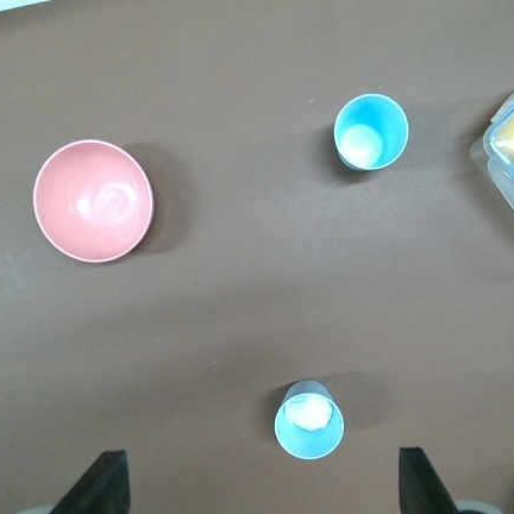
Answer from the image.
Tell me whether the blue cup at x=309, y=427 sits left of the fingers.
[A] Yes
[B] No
B
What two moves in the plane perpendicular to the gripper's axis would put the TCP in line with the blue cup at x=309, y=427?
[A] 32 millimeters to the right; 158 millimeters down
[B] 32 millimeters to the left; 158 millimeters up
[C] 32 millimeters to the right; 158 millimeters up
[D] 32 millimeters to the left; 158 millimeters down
A
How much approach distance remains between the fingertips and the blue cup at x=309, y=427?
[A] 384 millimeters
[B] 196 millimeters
A
